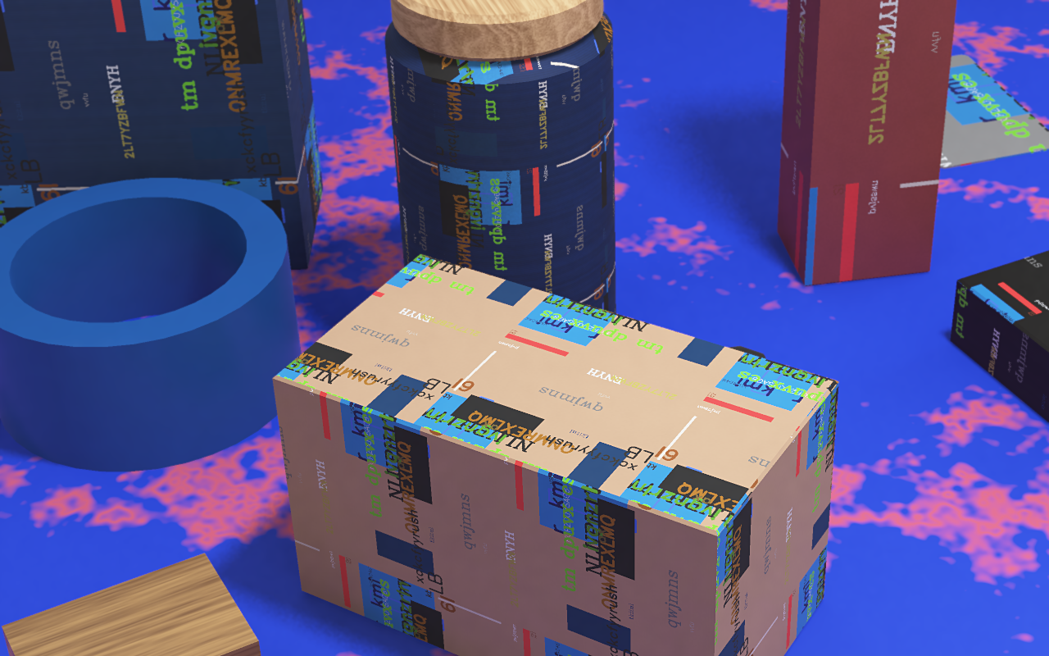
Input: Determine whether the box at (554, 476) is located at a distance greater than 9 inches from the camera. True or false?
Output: True
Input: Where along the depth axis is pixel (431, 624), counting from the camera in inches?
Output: 20.5
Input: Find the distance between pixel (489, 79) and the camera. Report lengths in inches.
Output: 21.9
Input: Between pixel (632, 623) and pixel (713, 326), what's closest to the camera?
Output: pixel (632, 623)
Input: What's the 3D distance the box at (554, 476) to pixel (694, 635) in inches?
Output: 2.1
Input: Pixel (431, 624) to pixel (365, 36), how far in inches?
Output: 15.5
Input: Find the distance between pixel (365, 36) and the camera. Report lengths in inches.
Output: 33.5
